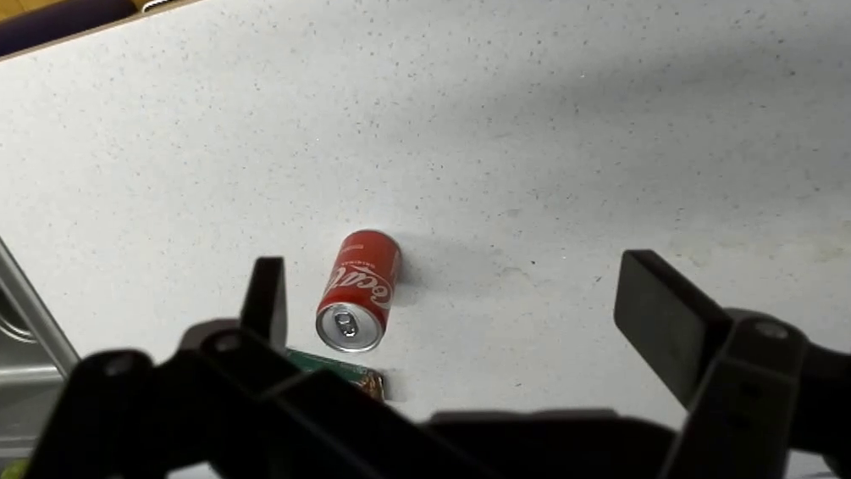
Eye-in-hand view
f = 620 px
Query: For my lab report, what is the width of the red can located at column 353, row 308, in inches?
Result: 2.1
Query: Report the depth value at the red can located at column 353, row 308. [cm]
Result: 48.1
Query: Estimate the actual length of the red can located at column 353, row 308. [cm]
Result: 11.0
